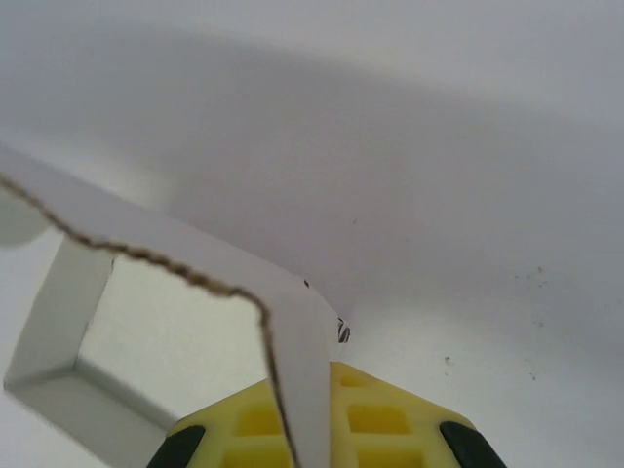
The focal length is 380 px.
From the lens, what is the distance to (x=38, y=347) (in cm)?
21.3

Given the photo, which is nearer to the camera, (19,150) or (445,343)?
(445,343)

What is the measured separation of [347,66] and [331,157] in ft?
0.237

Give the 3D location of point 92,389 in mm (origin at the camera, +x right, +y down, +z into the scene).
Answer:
(-120, 85, 205)

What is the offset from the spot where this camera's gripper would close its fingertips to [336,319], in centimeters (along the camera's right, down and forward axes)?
(1.2, 1.2, 11.9)

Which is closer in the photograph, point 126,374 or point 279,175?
point 126,374

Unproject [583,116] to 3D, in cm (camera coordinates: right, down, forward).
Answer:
(16.6, -7.2, 23.2)

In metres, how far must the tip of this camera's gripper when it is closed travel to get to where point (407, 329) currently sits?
0.127

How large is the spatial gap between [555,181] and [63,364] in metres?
0.302

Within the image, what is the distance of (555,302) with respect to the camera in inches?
7.96

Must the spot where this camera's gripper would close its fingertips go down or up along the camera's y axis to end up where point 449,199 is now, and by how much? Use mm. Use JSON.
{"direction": "up", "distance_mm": 56}

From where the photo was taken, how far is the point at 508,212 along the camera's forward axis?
22.0 cm

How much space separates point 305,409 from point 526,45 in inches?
11.09

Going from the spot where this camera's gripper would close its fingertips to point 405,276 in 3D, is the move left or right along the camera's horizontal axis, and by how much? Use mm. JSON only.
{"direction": "right", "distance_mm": 51}

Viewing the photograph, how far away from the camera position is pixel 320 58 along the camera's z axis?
0.273 m

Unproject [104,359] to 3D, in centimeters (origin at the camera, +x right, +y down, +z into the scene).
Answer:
(-11.7, 7.0, 21.2)

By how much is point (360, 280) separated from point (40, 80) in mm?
303

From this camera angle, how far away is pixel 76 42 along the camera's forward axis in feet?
1.028

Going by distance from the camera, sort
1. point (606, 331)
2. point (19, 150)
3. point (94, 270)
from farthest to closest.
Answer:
point (19, 150)
point (94, 270)
point (606, 331)

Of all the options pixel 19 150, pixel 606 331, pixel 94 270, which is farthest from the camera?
pixel 19 150

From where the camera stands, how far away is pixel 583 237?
8.27 inches

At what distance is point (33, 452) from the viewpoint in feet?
0.708

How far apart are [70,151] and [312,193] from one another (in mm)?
186

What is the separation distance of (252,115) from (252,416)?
0.751 ft

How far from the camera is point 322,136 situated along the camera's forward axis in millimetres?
253

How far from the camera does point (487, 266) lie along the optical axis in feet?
0.698

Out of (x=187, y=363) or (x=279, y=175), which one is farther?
(x=279, y=175)
